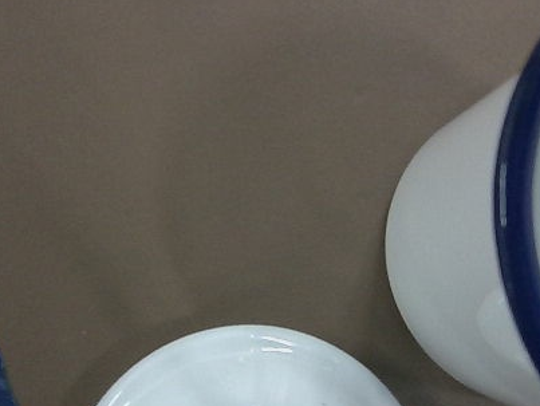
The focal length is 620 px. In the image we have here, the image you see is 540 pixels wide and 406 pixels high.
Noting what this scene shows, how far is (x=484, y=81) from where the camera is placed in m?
0.215

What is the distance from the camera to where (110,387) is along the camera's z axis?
7.57 inches

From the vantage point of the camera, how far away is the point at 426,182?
0.551ft

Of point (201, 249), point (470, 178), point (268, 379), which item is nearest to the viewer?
point (470, 178)

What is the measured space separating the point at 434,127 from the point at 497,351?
0.097 m

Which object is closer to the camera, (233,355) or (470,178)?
(470,178)

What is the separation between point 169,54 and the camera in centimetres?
20.7

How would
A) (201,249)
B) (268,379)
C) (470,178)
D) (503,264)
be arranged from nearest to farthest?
(503,264), (470,178), (268,379), (201,249)

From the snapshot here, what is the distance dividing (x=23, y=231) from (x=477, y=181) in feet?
0.456

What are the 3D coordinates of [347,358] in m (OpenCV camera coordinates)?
(0.022, 0.045, 0.178)

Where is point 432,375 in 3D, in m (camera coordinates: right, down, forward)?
(0.052, 0.056, 0.201)

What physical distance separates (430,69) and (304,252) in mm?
75

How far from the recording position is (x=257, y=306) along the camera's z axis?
199 mm

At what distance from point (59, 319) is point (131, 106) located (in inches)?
2.86

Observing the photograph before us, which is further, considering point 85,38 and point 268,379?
point 85,38

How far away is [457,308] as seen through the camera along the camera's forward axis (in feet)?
0.479

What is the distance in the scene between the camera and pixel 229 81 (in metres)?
0.208

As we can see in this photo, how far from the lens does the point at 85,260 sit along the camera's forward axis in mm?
197

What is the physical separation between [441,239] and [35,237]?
0.410 ft

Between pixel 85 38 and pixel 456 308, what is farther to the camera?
pixel 85 38

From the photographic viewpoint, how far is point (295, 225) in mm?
203

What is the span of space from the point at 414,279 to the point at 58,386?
11.4 centimetres

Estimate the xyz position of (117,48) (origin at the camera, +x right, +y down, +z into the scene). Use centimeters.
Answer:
(-5.0, -5.1, 20.6)
